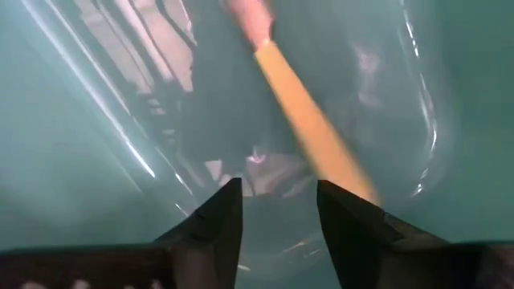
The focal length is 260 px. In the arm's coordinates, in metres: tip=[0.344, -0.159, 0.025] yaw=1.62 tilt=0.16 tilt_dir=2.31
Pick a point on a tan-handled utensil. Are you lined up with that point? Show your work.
Tan-handled utensil: at (309, 120)
Spot straight below the gripper: (277, 168)
Offset right in the image ≈ 0.015 m
Offset up in the image ≈ 0.024 m
Image right, in the arm's axes = (cos(yaw), sin(yaw)) = (cos(1.62), sin(1.62)) = (-0.049, 0.999)
Image up, in the arm's axes = (-sin(yaw), cos(yaw)) = (-0.999, -0.049)
Move = offset right × image right + offset up × image up = 0.015 × (-0.049, 0.999) + 0.024 × (-0.999, -0.049) = (-0.025, 0.014) m
New position = tip + move = (0.344, -0.159) + (-0.025, 0.014) = (0.319, -0.145) m
Length of the move = √((-0.025)² + 0.014²) = 0.029 m
Lined up (within 0.02 m)? 0.029 ≥ 0.02, so no
